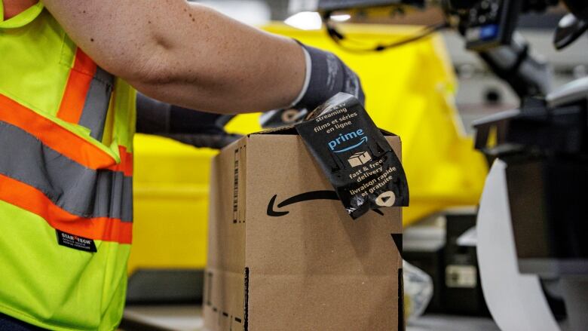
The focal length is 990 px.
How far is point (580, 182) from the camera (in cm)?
128.3
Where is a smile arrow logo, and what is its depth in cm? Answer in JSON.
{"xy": [301, 200], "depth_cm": 123.9}
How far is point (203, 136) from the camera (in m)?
1.598
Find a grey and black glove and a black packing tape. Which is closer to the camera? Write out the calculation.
Grey and black glove: pixel (182, 124), depth ≈ 158.9 cm
Black packing tape: pixel (354, 156), depth ≈ 120.1 cm
Compare the depths: 120.1 < 158.9
Closer to the camera: black packing tape
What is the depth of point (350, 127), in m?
1.216
